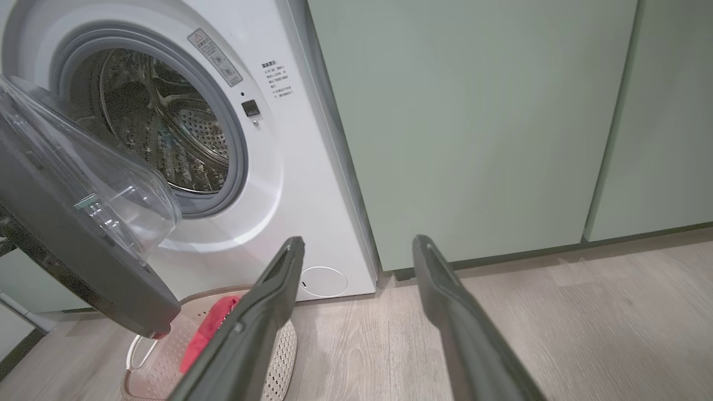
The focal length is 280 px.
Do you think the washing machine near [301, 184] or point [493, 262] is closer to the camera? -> the washing machine near [301, 184]
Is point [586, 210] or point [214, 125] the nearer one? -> point [586, 210]
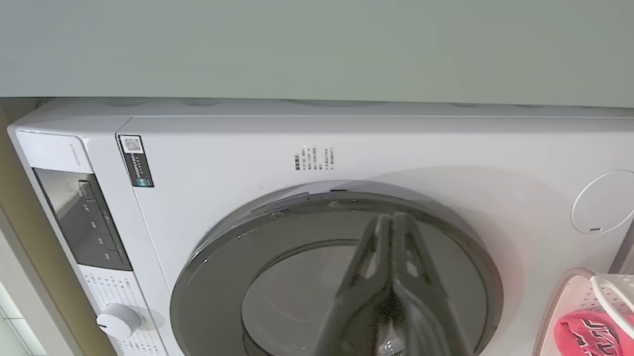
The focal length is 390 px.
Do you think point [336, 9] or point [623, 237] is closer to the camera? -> point [336, 9]
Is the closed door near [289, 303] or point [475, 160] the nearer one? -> point [475, 160]
